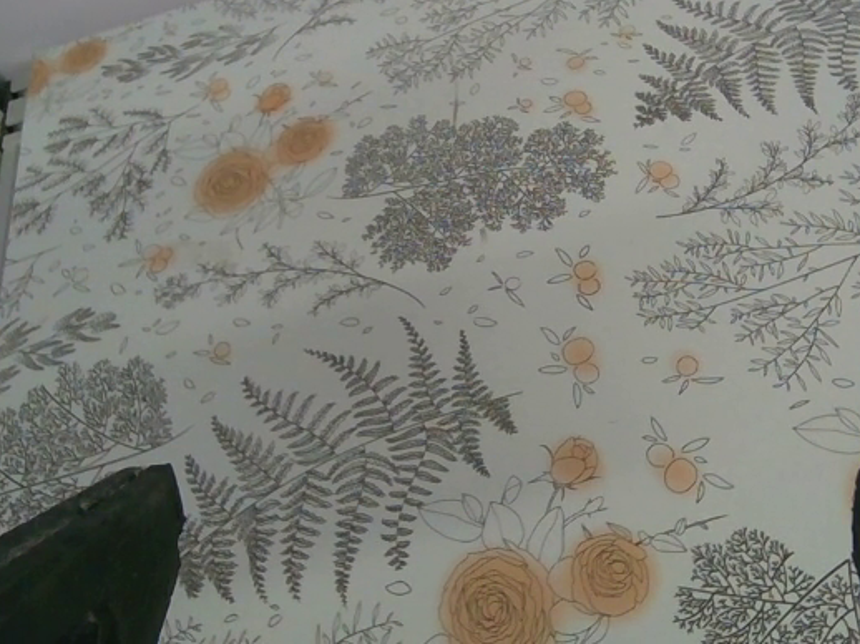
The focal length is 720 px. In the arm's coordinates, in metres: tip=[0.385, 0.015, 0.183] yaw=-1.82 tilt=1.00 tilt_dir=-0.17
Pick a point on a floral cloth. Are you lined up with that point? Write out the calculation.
Floral cloth: pixel (640, 203)
Spot straight below the gripper: (587, 619)
Error right in the image ≈ 0.035 m
Error up in the image ≈ 0.165 m
Image right, in the arm's axes = (cos(yaw), sin(yaw)) = (cos(-1.82), sin(-1.82)) = (-0.247, -0.969)
Image up, in the arm's axes = (-sin(yaw), cos(yaw)) = (0.969, -0.247)
Move = error right × image right + error up × image up = 0.035 × (-0.247, -0.969) + 0.165 × (0.969, -0.247) = (0.151, -0.075) m
New position = tip + move = (0.385, 0.015) + (0.151, -0.075) = (0.536, -0.060) m
Length of the move = √(0.151² + (-0.075)²) = 0.169 m
Lined up (within 0.02 m)? 0.169 ≥ 0.02, so no
